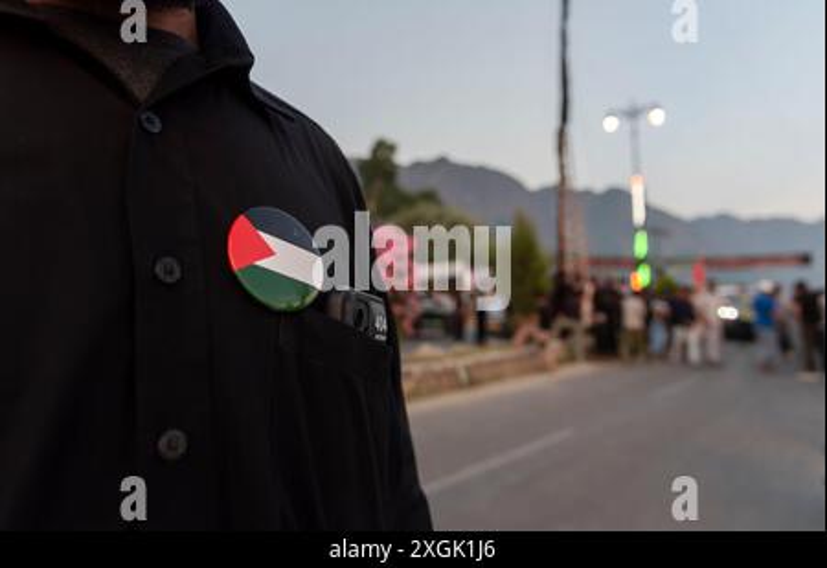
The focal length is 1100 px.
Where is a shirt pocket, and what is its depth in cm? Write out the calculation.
Location: (331, 423)
Opposite edges: (324, 315), (340, 528)
Apparent size = √((340 - 324)² + (528 - 315)²) = 214 px
Real size ≈ 10.8 cm
Depth = focal length · real size / apparent size = 1100 · 10.8 / 214 = 55.5 cm
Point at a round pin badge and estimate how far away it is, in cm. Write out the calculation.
Location: (276, 260)
Opposite edges: (243, 214), (307, 306)
Apparent size = √((307 - 243)² + (306 - 214)²) = 112 px
Real size ≈ 5.5 cm
Depth = focal length · real size / apparent size = 1100 · 5.5 / 112 = 54.0 cm
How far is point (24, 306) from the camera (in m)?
0.472
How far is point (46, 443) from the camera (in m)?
0.466
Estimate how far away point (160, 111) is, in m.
0.511
